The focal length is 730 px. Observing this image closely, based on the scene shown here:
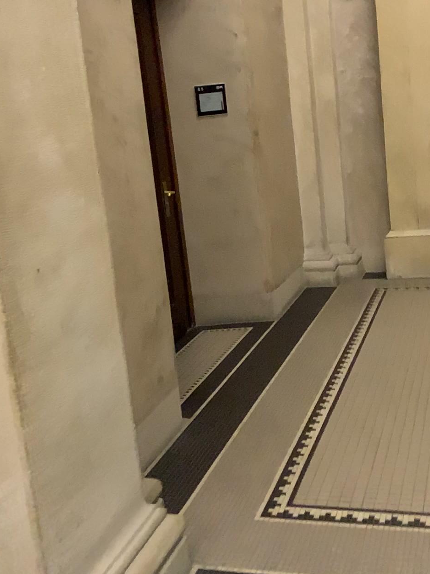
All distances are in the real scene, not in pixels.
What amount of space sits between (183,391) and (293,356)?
2.59 ft

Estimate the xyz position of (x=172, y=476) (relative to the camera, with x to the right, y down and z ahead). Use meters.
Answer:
(-0.17, 0.79, 3.13)

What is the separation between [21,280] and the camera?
6.05 feet

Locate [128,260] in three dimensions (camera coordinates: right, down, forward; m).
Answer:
(-0.37, -0.12, 3.16)

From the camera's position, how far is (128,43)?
3279mm

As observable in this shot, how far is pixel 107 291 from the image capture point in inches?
89.1

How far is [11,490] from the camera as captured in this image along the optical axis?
1891 mm

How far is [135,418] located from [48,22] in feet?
5.70

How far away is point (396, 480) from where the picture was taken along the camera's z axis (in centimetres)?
290

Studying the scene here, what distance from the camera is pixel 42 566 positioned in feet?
6.36

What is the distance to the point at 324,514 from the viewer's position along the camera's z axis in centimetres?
274

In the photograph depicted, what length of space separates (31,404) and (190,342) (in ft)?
9.83

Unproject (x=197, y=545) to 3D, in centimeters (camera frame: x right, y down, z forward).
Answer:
(-6, 90, 266)

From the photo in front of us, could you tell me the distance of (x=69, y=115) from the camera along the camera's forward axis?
2057mm

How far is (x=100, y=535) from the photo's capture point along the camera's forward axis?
2.20 m
